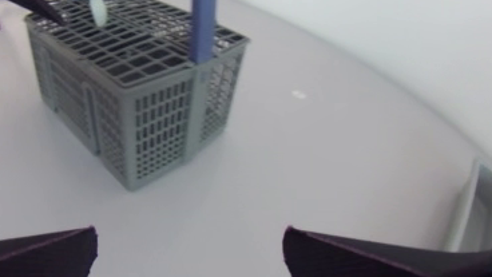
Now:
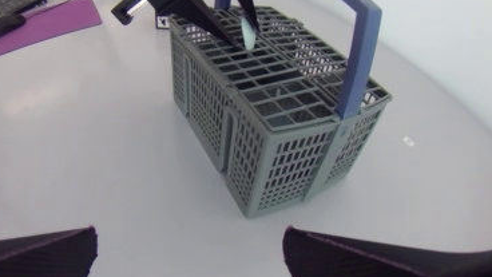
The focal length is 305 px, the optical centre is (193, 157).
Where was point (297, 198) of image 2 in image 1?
[177, 160]
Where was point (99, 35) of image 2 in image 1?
out of view
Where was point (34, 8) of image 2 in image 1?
out of view
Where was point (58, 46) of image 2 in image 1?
out of view
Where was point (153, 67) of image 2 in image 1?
hidden
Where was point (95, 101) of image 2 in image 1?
out of view
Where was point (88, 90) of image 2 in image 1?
out of view
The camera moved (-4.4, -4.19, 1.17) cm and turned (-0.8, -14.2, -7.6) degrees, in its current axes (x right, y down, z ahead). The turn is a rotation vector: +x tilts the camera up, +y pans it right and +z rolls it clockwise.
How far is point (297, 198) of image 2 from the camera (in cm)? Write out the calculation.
Same point in image 1: (177, 160)
Lens distortion: too large to triangulate
Depth ≈ 29.3 cm
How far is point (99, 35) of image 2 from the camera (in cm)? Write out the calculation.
Same point in image 1: out of view, so can't triangulate
Depth ≈ 56.6 cm
